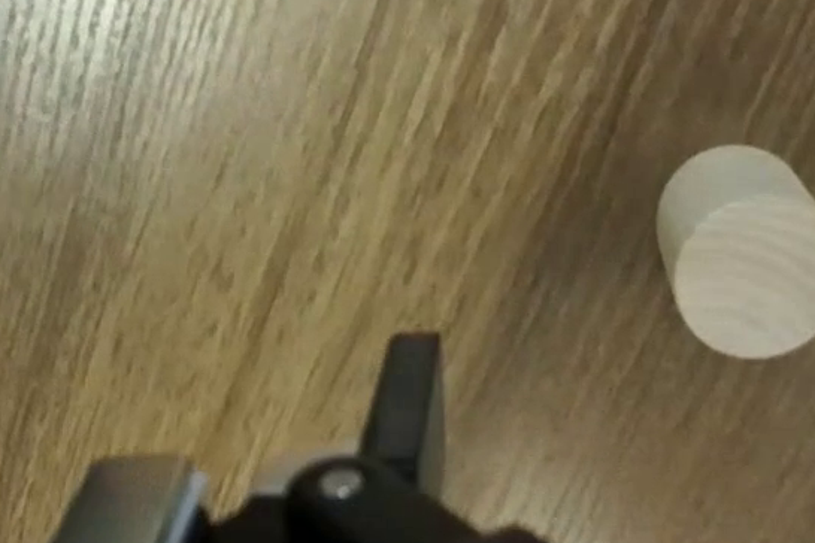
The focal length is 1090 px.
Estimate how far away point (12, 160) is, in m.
0.210
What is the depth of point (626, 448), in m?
0.233
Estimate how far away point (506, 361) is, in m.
0.226
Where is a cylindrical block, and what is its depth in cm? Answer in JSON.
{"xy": [745, 230], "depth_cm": 18.5}
